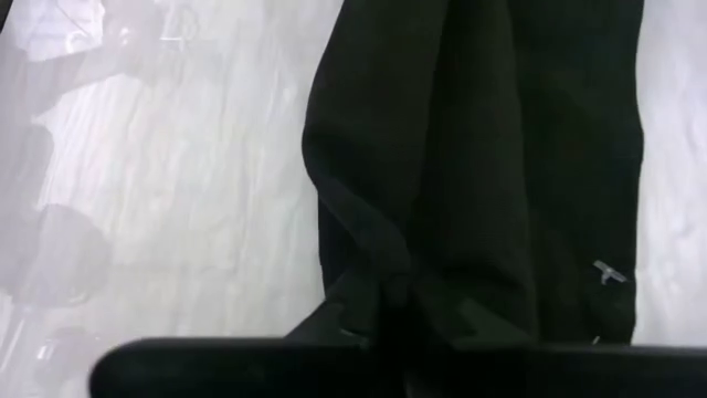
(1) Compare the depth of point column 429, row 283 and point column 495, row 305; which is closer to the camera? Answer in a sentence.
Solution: Checking point column 429, row 283 against point column 495, row 305, the one with less depth is point column 429, row 283.
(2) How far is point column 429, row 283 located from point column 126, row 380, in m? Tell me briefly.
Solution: Straight-line distance, point column 429, row 283 to point column 126, row 380: 0.060m.
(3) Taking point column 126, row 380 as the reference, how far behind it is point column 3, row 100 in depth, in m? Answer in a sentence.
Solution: Measured from the camera, point column 3, row 100 sits behind point column 126, row 380 by 0.123m.
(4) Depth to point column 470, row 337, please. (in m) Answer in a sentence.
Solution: From the viewpoint of this photo, point column 470, row 337 is 0.058m away.
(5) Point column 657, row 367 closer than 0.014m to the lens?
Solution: no
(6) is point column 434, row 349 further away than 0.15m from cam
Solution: no
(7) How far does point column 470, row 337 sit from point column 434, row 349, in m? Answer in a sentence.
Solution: The straight-line distance between point column 434, row 349 and point column 470, row 337 is 0.011m.
